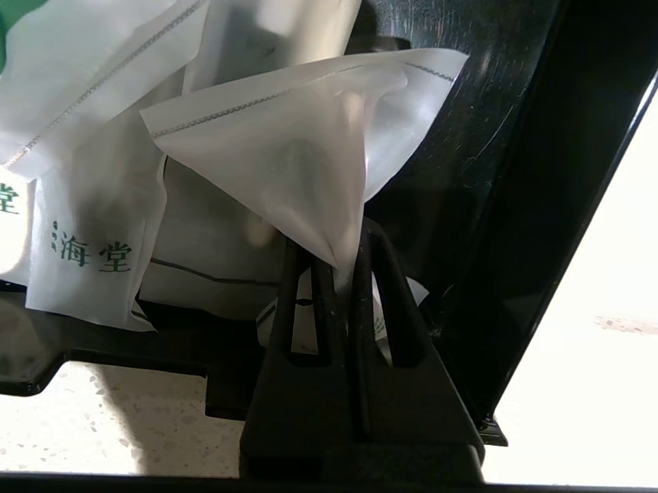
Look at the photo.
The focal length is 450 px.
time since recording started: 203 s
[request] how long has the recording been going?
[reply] 203 seconds
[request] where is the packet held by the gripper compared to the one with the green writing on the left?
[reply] the held packet is to the right of the one with the writing.
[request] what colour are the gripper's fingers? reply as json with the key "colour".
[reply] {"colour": "black"}
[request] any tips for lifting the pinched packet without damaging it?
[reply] keep a firm but gentle pinch and lift it slowly so the thin wrapping doesn't tear or slip.
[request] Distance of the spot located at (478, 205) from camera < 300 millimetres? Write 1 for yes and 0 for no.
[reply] 1
